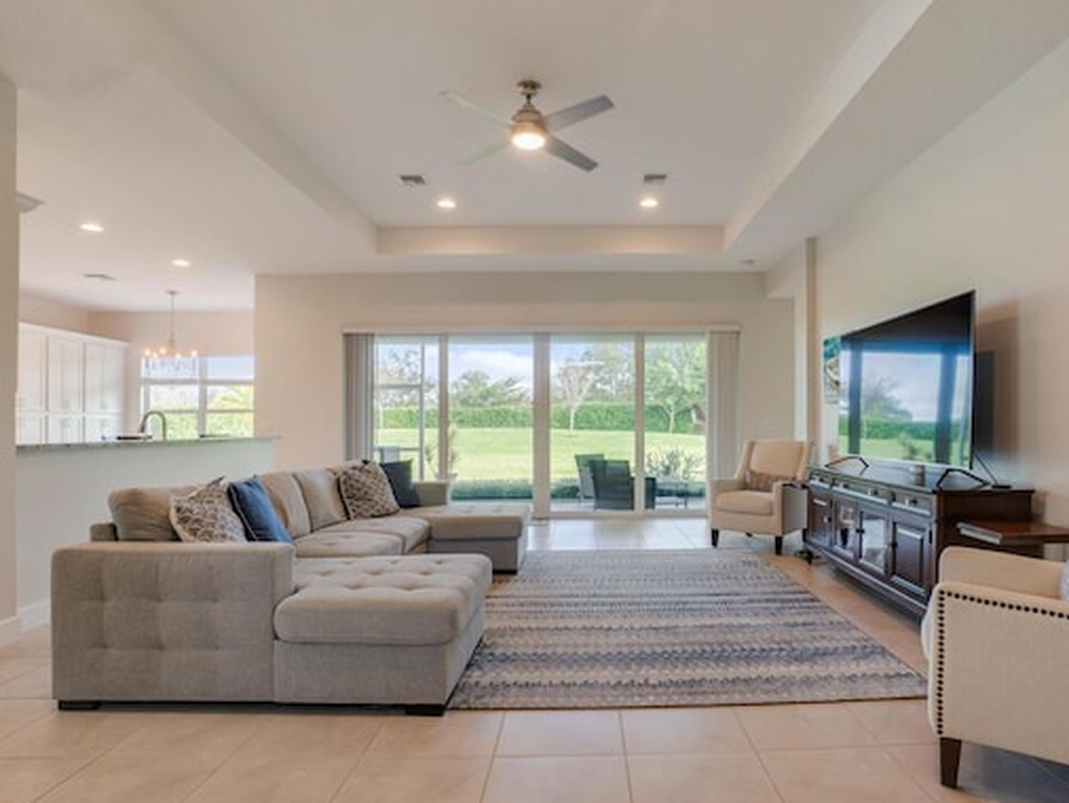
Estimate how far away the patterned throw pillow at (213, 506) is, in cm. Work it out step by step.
Opposite edges: (169, 519), (240, 519)
True span: about 29.7 cm
Apparent span = 240 - 169 = 71 px
Focal length: about 640 px
Distance from the camera = focal length * true span / apparent span = 640 * 29.7 / 71 = 267.7 cm
